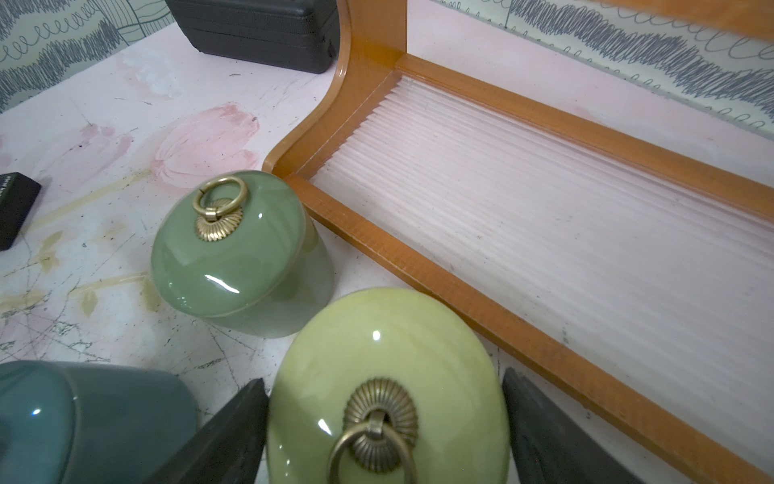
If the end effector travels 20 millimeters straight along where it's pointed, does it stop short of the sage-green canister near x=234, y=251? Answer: yes
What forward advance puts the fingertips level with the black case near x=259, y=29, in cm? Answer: 27.7 centimeters
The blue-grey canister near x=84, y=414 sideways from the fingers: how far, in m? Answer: 0.119 meters left
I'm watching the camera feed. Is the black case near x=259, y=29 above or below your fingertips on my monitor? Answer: above
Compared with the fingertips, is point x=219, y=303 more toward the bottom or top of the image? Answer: top
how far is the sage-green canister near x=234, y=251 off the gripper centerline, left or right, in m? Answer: 0.066 meters left
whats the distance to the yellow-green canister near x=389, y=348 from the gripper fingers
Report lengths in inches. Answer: 0.7 inches
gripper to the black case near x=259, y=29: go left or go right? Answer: left
